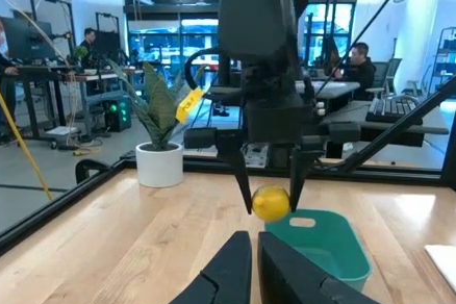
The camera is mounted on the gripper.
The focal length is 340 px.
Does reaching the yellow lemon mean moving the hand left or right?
right
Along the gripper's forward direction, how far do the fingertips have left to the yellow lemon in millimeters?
244
